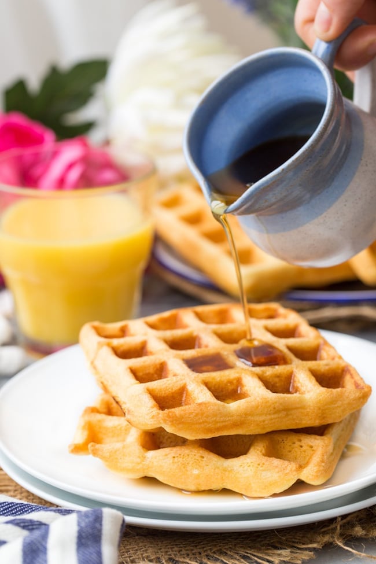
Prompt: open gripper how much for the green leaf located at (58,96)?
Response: About 0.052 m

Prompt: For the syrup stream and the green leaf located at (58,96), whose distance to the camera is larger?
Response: The green leaf

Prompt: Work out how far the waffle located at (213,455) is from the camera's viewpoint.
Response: About 0.476 m

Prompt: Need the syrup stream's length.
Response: About 0.062 m

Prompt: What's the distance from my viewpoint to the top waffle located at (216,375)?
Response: About 0.501 m

